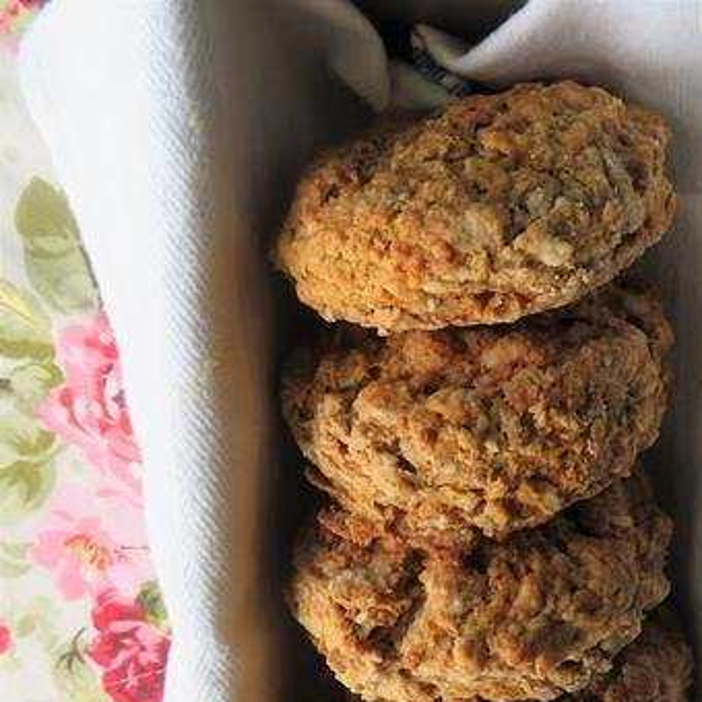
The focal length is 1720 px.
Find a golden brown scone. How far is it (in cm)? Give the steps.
Position in the image: (477, 211)
Endpoints: (279, 265), (663, 162)
Size in pixels = √((663 - 279)² + (265 - 162)²) = 398 px
Actual size ≈ 7.3 cm
Distance = focal length · actual size / size in pixels = 1720 · 7.3 / 398 = 31.5 cm
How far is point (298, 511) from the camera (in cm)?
37.0
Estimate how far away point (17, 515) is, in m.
0.442
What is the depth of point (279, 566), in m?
0.367
